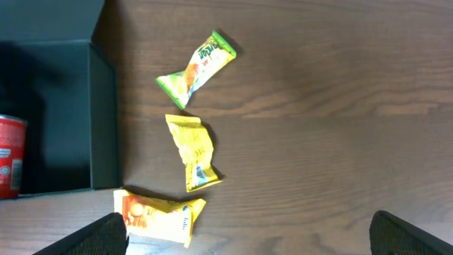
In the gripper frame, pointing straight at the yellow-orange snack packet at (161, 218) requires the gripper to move down.
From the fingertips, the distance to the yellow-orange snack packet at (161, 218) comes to 26.2cm.
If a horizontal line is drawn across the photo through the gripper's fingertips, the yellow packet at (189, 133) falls above it.
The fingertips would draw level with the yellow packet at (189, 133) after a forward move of 24.9cm.
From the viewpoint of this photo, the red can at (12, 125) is 30.7cm away.
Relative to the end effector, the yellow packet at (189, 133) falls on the left.
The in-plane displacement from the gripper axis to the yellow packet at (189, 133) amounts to 7.6cm to the left and 6.7cm down.
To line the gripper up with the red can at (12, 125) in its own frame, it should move 28.7cm to the left and 4.2cm down.
